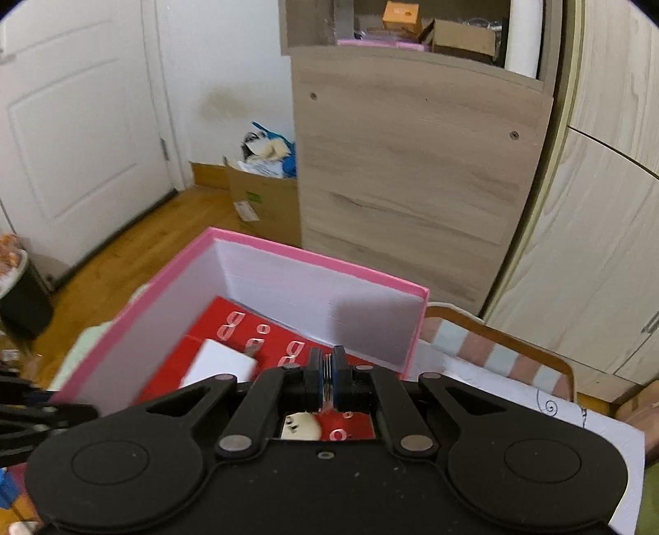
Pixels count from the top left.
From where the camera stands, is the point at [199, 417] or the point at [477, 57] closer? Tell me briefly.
The point at [199, 417] is closer.
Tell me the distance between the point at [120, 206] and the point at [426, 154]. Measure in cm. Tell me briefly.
Close to 117.8cm.
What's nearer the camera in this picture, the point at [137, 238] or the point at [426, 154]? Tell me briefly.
That's the point at [426, 154].
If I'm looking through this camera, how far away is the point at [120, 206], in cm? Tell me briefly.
It's 103.6cm away.
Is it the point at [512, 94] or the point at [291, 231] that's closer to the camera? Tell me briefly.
The point at [512, 94].
